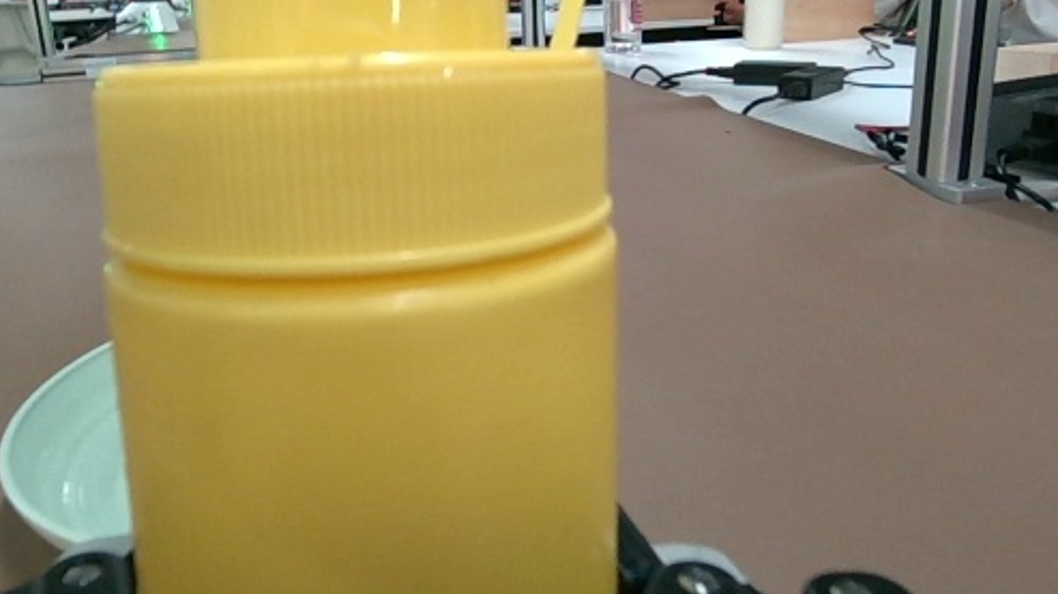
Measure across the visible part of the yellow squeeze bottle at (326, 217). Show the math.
Physical size ≈ 5.0 cm
Endpoints: (108, 232), (609, 199)
Size in pixels = sqrt((609 - 108)^2 + (232 - 199)^2) = 502 px
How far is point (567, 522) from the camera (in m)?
0.088
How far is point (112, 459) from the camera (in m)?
0.305
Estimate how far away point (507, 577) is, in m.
0.083
